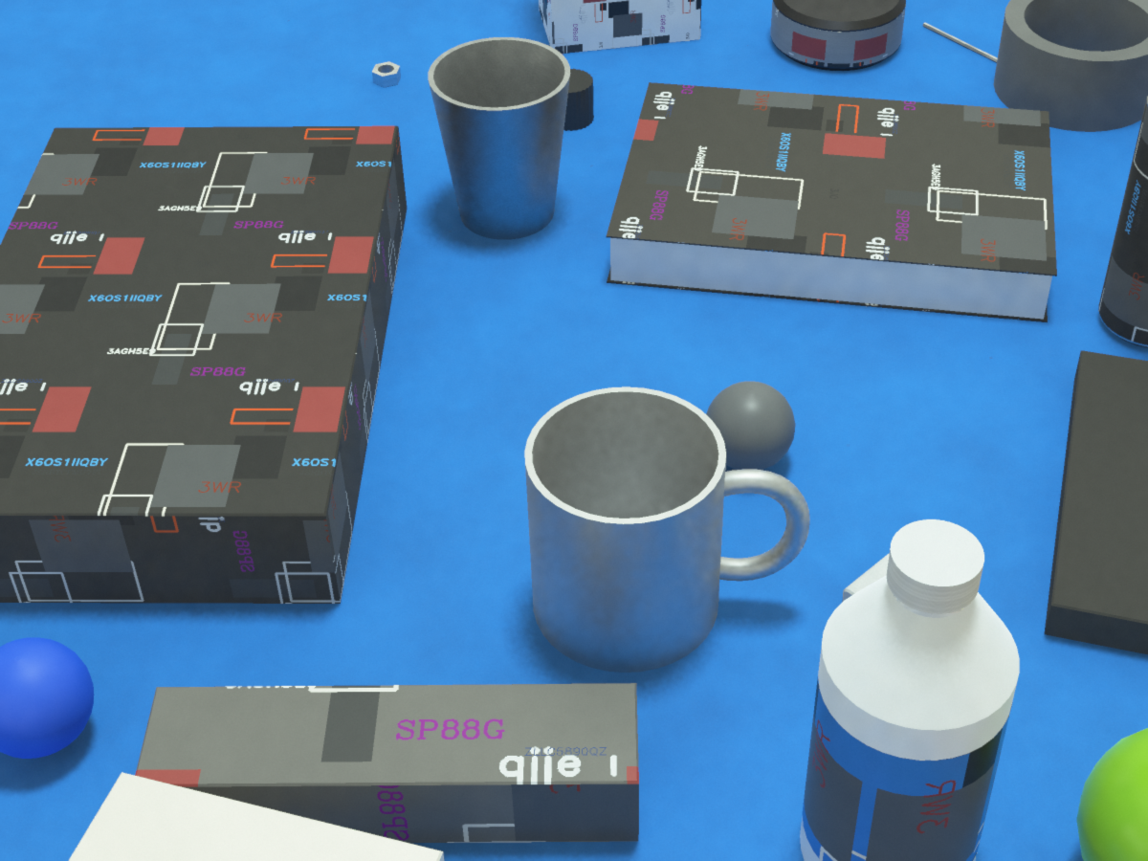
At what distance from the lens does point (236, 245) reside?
0.868 meters

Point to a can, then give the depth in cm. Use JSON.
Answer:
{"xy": [837, 32], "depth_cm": 106.9}

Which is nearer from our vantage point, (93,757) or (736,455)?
(93,757)

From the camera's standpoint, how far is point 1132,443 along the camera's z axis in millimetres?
798

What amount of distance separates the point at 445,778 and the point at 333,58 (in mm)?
614

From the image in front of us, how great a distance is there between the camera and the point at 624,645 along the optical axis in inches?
28.19

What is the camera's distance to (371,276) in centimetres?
85.1

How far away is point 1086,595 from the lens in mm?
728

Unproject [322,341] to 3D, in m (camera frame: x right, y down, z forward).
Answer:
(-0.119, -0.042, 0.809)

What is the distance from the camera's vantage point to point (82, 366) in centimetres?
79.9

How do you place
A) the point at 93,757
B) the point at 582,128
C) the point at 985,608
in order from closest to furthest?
the point at 985,608 → the point at 93,757 → the point at 582,128

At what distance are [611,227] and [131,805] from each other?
0.425 m

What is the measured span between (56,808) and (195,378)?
20.8 centimetres

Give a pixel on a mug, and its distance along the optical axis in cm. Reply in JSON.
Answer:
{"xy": [646, 563], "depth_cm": 68.4}

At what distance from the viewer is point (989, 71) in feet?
3.569

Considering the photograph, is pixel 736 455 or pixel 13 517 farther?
pixel 736 455

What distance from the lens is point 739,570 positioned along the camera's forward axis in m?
0.737

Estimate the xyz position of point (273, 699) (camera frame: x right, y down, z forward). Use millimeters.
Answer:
(-118, 106, 672)

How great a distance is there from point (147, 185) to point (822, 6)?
0.443 meters
